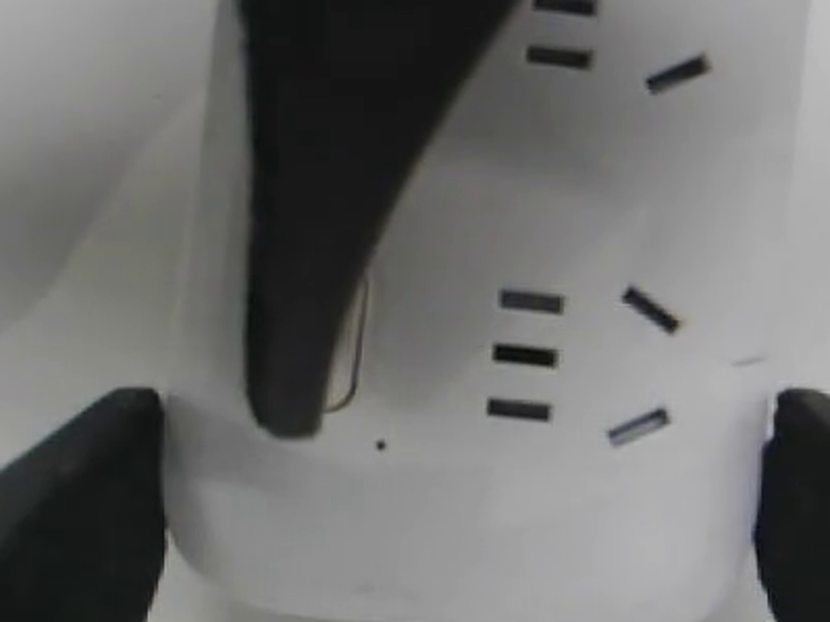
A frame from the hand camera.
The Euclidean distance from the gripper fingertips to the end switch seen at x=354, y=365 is 2.2 cm.
